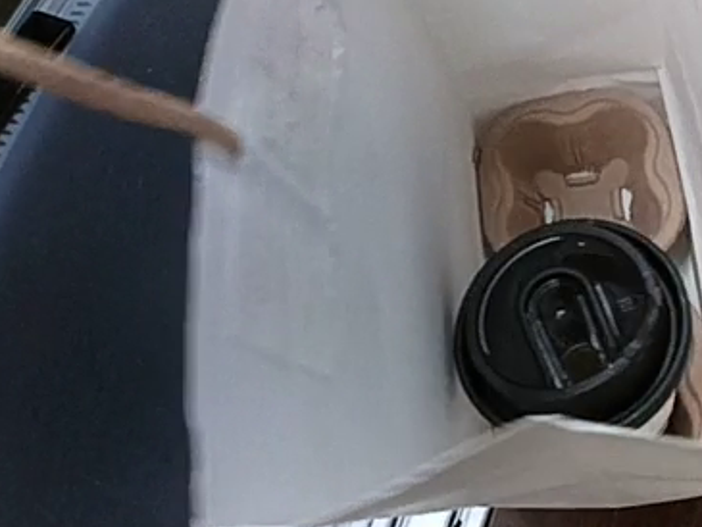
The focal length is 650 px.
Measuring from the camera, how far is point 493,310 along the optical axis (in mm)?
294

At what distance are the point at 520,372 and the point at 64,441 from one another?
11.81 inches

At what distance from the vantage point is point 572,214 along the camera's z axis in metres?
0.368

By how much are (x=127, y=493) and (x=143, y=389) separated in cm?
6.6

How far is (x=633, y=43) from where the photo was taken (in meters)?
0.348

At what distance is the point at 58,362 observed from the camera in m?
0.420

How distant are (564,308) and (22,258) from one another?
1.289 feet

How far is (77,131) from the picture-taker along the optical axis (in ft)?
1.618

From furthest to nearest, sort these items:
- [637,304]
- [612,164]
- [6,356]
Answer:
1. [6,356]
2. [612,164]
3. [637,304]

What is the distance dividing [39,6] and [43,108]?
15.0cm

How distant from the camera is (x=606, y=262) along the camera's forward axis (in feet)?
0.938

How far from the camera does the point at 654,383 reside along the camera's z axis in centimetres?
26.4

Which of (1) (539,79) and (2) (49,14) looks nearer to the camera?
(1) (539,79)

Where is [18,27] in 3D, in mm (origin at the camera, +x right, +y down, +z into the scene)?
(-338, -236, 573)

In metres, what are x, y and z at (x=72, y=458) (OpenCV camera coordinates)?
(-0.186, 0.124, 0.391)

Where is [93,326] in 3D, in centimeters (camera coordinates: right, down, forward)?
(-17.7, 4.0, 42.2)

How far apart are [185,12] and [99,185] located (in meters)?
0.165

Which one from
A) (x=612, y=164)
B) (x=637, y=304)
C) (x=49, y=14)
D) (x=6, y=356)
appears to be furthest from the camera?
(x=49, y=14)

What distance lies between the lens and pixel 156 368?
15.69 inches

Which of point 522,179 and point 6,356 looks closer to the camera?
point 522,179

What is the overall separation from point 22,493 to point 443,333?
12.08 inches

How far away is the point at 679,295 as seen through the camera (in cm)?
26.6

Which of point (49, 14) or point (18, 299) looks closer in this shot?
point (18, 299)
